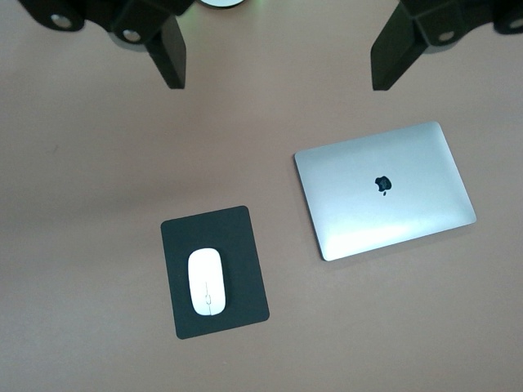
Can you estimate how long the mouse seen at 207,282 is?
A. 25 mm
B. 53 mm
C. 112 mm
C
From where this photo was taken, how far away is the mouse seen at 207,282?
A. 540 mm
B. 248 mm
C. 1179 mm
A
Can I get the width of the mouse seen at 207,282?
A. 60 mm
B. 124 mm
A
